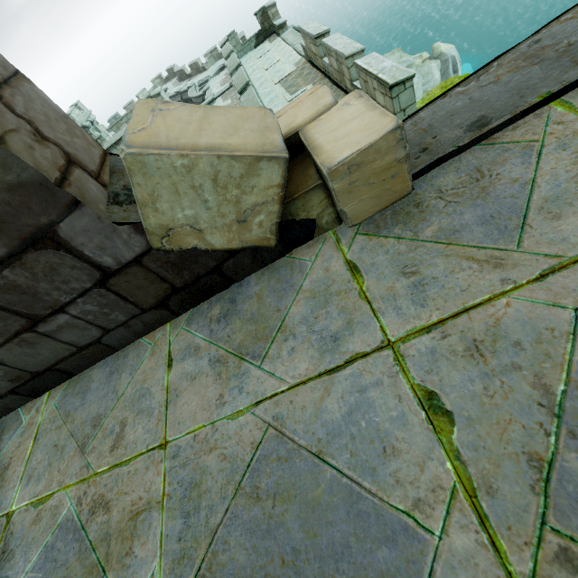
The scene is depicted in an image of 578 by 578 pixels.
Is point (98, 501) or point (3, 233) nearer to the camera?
point (3, 233)

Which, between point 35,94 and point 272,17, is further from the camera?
point 272,17

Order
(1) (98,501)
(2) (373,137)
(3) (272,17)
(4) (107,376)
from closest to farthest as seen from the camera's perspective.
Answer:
(2) (373,137), (1) (98,501), (4) (107,376), (3) (272,17)

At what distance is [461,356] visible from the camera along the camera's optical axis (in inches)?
40.9

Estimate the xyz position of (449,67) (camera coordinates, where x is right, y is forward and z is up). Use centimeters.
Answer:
(2092, 3772, 2894)

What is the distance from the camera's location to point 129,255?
1.48 metres

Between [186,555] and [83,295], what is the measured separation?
52.5 inches

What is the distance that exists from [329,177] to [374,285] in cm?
53

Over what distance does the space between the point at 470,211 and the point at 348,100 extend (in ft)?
2.61

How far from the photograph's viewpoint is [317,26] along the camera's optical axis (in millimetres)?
11195

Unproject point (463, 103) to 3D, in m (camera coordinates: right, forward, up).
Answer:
(1.03, 1.71, 1.10)

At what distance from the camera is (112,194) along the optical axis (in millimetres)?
1463

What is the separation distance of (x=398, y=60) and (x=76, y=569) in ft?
156

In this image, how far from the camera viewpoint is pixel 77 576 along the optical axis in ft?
4.31

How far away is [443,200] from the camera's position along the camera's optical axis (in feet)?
4.60

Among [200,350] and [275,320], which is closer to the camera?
[275,320]

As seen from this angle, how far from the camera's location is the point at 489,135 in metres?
1.46

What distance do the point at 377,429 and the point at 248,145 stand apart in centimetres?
123

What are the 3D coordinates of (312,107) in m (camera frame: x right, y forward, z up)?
(0.12, 1.57, 0.99)

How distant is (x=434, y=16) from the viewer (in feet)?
204

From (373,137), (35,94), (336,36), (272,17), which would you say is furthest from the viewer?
(272,17)

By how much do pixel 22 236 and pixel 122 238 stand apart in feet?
1.27

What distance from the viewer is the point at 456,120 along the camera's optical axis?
163 cm
